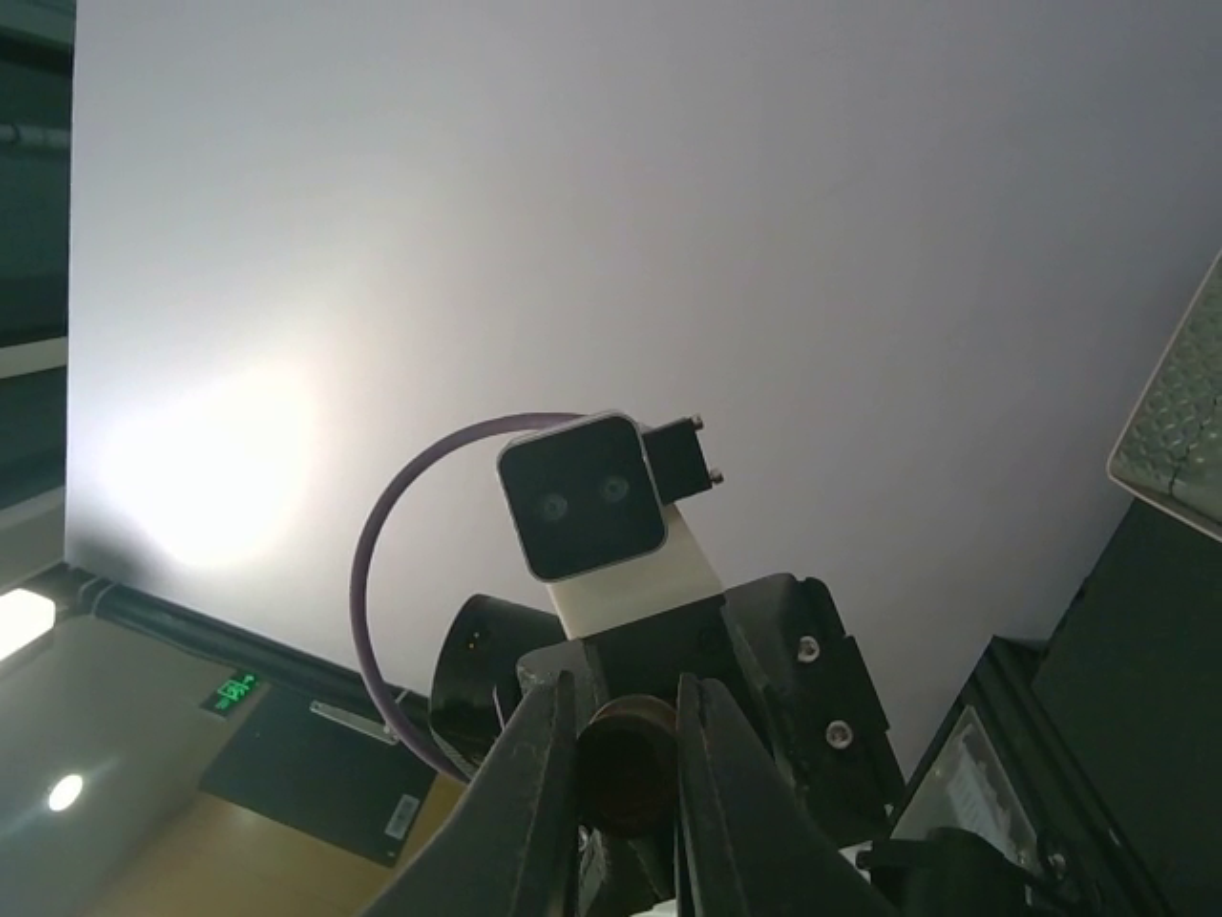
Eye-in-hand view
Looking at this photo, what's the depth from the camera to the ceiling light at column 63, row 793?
I'd say 106.5 inches.

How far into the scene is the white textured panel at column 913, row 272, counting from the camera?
It's 23.2 inches away.

